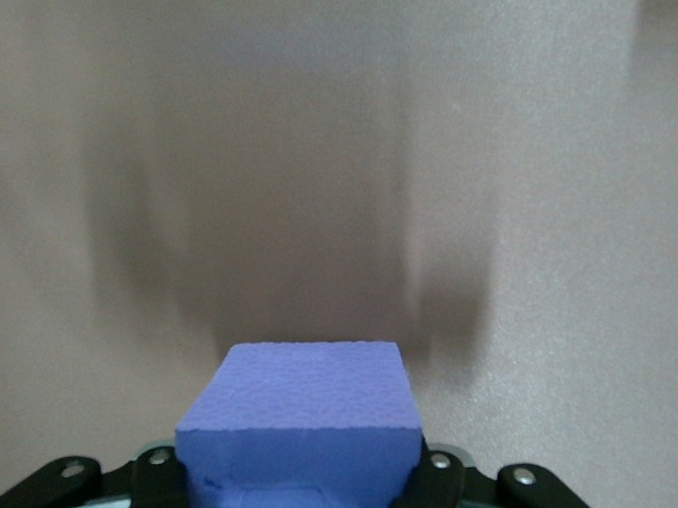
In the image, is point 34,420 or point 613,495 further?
point 34,420

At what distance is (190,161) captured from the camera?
6.34 inches

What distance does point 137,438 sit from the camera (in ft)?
0.60

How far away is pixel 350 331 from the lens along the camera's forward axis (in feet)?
0.53

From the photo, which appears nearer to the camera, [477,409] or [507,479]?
[507,479]

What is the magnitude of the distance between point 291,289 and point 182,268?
42 millimetres

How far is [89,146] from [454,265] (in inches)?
5.46

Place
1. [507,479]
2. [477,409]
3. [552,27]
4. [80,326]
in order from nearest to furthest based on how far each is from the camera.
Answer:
[507,479]
[552,27]
[477,409]
[80,326]

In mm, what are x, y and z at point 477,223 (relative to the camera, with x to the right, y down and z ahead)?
(46, -10, 149)

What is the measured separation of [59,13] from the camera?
160mm

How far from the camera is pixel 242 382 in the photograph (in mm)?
131

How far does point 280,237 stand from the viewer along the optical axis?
6.29 inches

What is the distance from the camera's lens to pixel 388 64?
146 mm

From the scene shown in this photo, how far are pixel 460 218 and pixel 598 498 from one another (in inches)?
4.33

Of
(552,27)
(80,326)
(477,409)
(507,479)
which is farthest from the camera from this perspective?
(80,326)

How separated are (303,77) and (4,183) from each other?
12.4 centimetres

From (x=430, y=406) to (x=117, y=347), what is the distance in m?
0.12

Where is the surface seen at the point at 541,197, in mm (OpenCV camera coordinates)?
(65, -18, 144)

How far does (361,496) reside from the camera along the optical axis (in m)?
0.11

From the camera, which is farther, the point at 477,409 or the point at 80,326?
the point at 80,326

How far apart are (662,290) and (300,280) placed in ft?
0.39

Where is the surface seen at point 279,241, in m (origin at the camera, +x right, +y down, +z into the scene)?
(-0.021, -0.004, 0.160)

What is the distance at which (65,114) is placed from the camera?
16.6 centimetres
